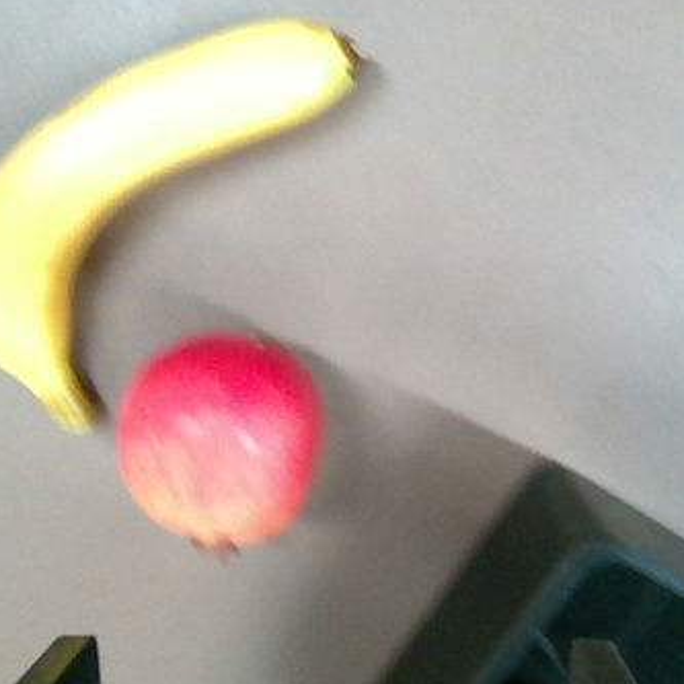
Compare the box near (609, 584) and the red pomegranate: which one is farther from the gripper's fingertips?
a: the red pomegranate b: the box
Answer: b
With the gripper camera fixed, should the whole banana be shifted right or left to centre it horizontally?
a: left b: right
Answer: b
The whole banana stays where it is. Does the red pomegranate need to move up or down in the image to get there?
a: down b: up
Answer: b
